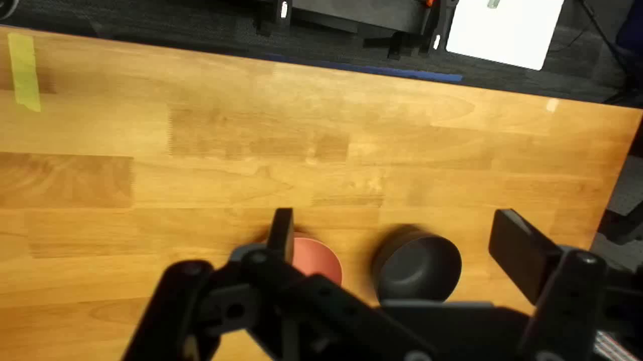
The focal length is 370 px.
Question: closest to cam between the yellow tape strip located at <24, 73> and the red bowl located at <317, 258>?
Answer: the yellow tape strip

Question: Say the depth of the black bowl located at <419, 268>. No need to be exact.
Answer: about 73 centimetres

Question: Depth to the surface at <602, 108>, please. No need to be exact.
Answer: about 73 centimetres

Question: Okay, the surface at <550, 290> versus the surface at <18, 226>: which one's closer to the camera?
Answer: the surface at <550, 290>

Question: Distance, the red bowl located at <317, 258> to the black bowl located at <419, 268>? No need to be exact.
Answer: about 22 centimetres

